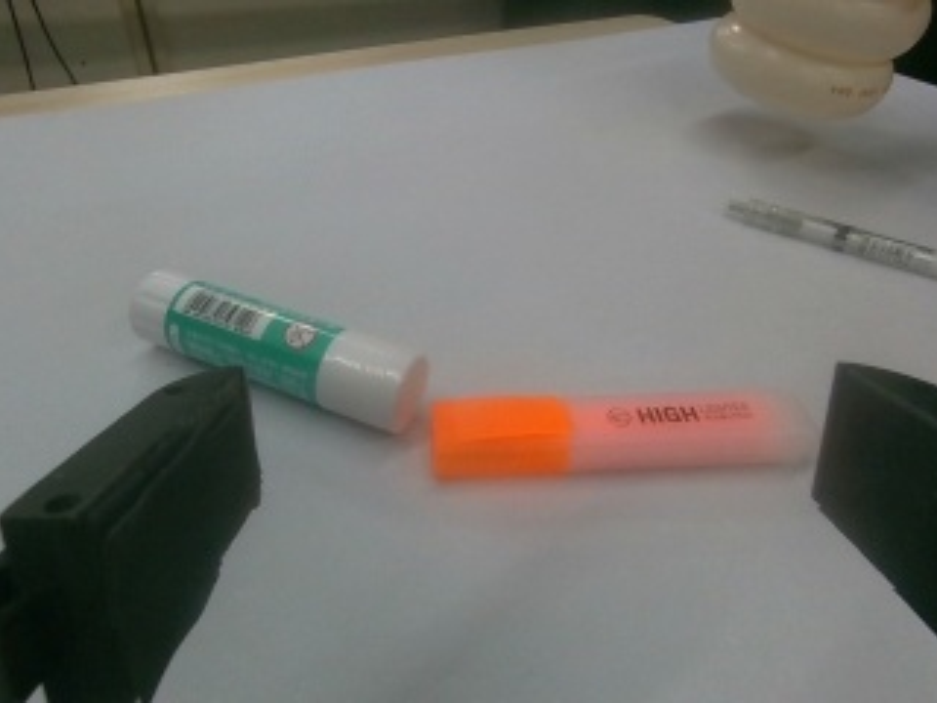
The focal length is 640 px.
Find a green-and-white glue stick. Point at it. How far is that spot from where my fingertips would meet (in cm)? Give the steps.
Where the fingertips would meet: pixel (532, 388), depth ≈ 11.2 cm
Green-and-white glue stick: pixel (279, 350), depth ≈ 19.0 cm
Forward = object depth - fingertip depth = 19.0 - 11.2 = 7.8 cm
Right of the fingertips ≈ -6.8 cm
Down from the fingertips ≈ -0.7 cm
Straight-line distance = √(forward² + right² + down²) = √(7.8² + (-6.8)² + (-0.7)²) = 10.4 cm
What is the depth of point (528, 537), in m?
0.172
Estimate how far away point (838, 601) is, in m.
0.165
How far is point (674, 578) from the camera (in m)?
0.166
